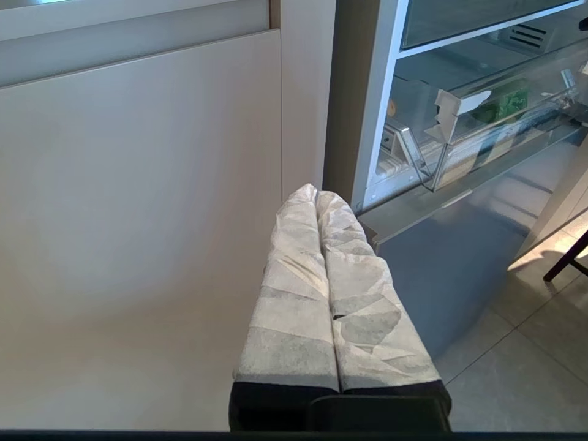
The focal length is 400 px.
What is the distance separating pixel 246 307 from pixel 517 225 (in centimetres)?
68.2

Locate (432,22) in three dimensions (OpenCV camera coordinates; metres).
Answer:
(0.184, -0.262, 0.542)

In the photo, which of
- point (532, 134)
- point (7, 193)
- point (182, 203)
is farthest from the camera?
point (532, 134)

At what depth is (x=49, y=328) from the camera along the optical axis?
43.9 centimetres

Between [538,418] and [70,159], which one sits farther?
[538,418]

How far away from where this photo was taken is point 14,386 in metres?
0.460

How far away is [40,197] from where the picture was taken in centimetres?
35.0

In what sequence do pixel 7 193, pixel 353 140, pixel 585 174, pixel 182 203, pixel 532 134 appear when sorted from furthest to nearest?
pixel 585 174, pixel 532 134, pixel 353 140, pixel 182 203, pixel 7 193

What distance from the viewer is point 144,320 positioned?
0.518 meters

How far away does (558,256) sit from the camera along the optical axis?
157.7 cm

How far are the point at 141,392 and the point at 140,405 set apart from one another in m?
0.036

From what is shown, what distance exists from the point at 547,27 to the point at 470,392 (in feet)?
3.305

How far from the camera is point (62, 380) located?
49.9 cm

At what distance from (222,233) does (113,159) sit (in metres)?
0.177

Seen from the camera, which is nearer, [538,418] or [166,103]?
[166,103]

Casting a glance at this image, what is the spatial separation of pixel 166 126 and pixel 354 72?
0.238 meters

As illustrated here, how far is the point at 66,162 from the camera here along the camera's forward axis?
0.346 metres

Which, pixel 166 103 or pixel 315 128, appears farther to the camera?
pixel 315 128

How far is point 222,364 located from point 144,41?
0.545m

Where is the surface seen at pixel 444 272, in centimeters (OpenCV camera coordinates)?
(30.9, 10.9, 83.3)

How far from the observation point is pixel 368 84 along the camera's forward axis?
19.14 inches

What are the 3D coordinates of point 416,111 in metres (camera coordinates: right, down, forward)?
(0.173, -0.153, 0.574)

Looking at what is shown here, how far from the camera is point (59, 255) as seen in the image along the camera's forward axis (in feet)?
1.291
